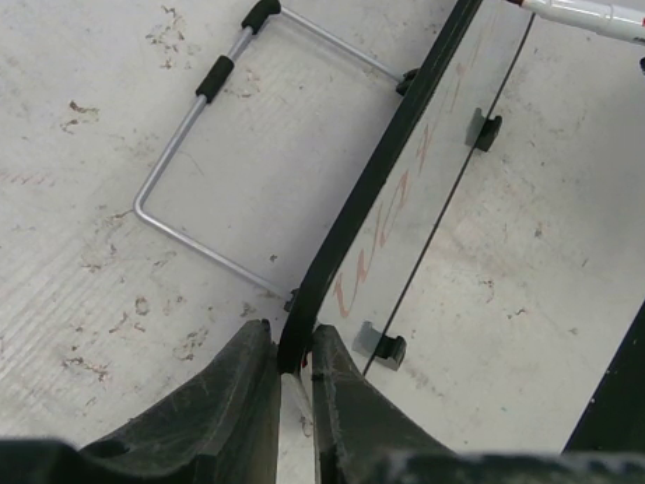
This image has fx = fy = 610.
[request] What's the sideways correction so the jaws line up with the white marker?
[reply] right 10.9cm
